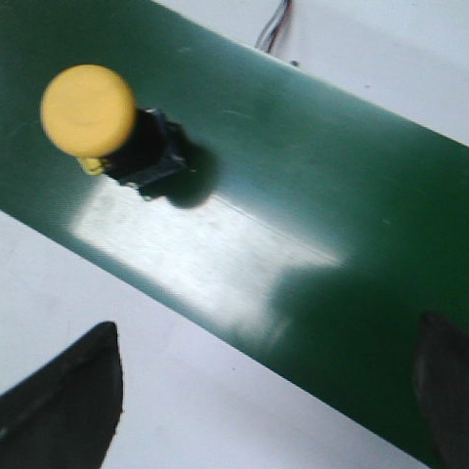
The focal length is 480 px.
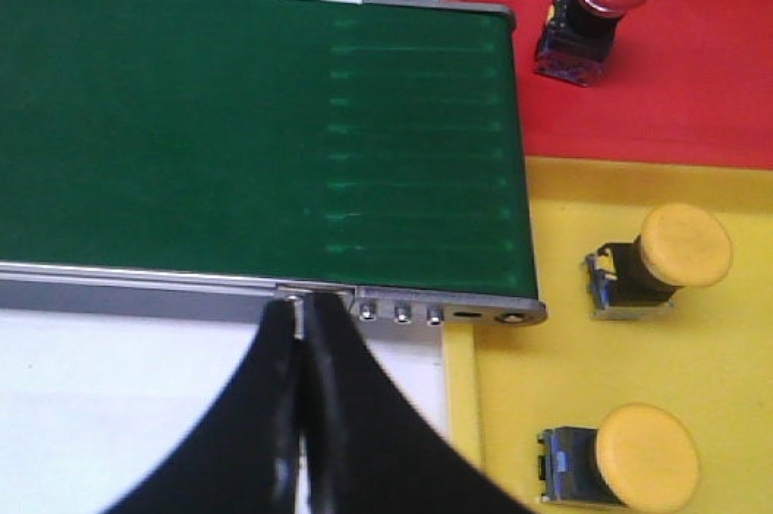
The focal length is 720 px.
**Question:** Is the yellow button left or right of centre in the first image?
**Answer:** left

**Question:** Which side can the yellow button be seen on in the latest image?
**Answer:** right

